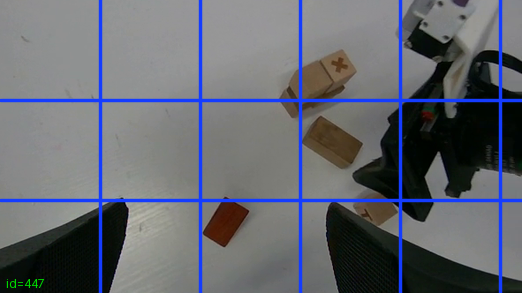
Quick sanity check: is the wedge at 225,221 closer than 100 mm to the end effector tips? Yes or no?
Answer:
no
